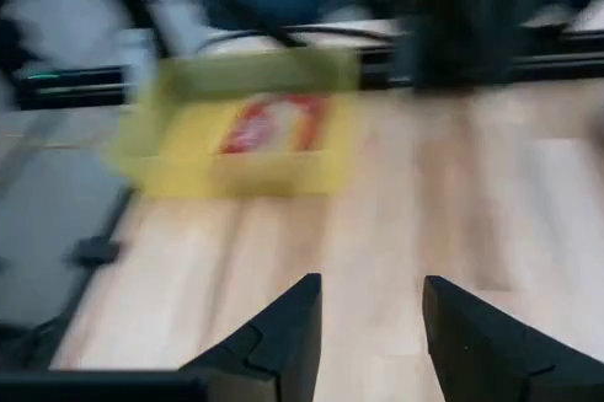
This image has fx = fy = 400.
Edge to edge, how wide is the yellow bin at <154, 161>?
25.9 cm
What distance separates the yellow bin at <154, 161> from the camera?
41.1 cm
